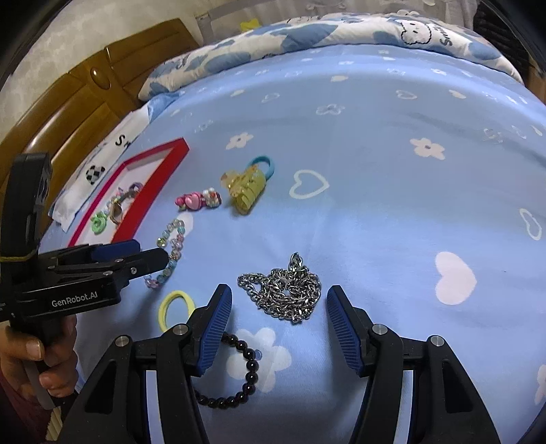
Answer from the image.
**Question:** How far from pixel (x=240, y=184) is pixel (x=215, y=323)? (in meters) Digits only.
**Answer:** 0.126

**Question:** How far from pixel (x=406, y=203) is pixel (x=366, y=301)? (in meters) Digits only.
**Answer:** 0.089

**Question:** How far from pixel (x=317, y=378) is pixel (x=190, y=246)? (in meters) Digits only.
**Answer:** 0.154

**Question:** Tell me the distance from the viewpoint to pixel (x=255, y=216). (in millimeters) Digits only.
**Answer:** 184

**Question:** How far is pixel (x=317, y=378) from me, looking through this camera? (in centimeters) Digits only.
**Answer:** 9.8

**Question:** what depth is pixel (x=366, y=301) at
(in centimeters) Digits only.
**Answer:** 11.6

